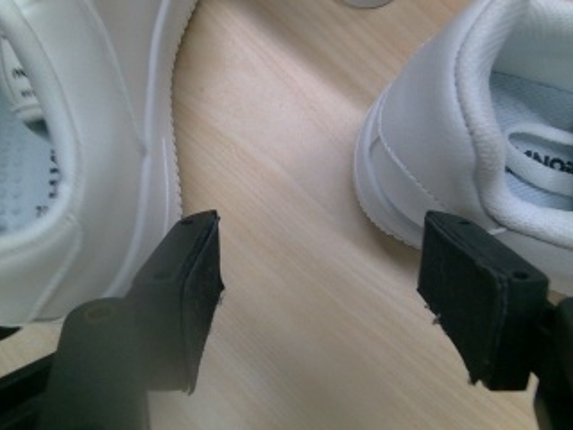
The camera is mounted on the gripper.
Would you say point column 174, row 402 or point column 523, row 22 is farther from the camera?
point column 174, row 402
how far away is point column 253, row 366 from the camera in this shot
[millimeters] A rough figure will do.
192 mm
Which has the larger depth value, point column 61, row 305 or point column 242, row 108?
point column 242, row 108
From where this photo was taken, how far away is point column 260, row 174 in millimeters? A rough figure will do.
203 mm
What's the depth to point column 457, row 221 in millimeters? A rough figure will do.
100 mm
